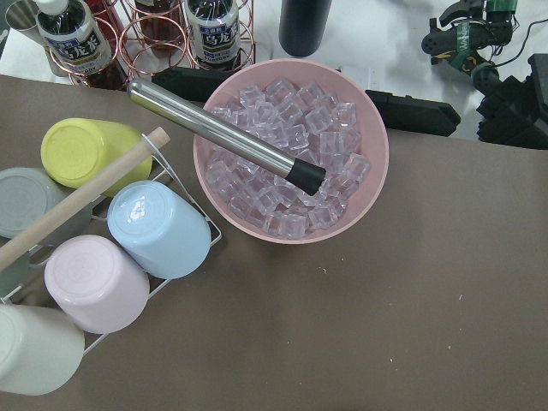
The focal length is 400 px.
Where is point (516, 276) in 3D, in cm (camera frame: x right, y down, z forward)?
(29.4, 8.4, 48.3)

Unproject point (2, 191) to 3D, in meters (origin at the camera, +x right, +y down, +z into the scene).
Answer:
(-0.213, -0.013, 0.311)

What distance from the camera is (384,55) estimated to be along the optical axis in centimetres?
66.2

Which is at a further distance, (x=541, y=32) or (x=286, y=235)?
(x=541, y=32)

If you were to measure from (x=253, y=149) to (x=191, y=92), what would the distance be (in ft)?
0.528

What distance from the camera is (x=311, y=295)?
465 millimetres

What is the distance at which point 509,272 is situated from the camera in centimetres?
48.3

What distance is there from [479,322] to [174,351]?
35.4 cm

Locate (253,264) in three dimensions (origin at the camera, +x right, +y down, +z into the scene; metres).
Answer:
(-0.024, 0.066, 0.469)

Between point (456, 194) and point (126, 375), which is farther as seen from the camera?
point (456, 194)

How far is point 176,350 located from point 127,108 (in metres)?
0.303

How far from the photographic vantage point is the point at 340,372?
0.447 m

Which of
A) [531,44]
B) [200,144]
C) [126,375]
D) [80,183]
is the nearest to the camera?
[80,183]

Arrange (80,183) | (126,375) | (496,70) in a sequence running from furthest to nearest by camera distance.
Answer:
(496,70), (126,375), (80,183)

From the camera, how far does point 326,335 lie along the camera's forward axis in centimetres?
45.6

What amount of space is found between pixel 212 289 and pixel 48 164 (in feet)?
0.720

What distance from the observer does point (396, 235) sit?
0.487m

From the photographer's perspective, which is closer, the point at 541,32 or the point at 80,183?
the point at 80,183

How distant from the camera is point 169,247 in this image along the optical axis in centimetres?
32.5

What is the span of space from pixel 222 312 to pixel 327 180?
0.192 metres

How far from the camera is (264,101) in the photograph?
43.6 centimetres

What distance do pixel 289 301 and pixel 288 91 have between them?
240 millimetres

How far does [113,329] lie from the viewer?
0.349m
